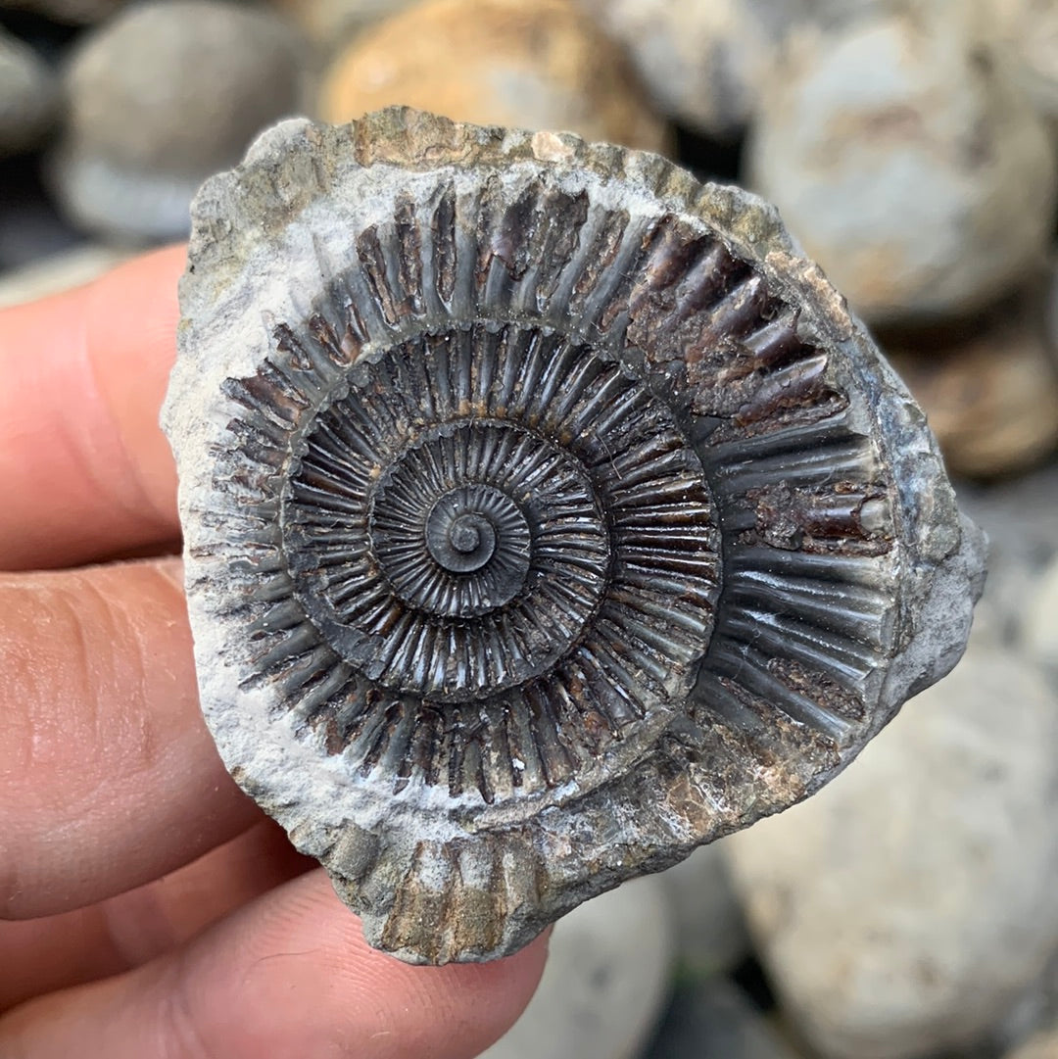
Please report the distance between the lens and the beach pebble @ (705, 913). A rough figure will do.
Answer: 26 cm
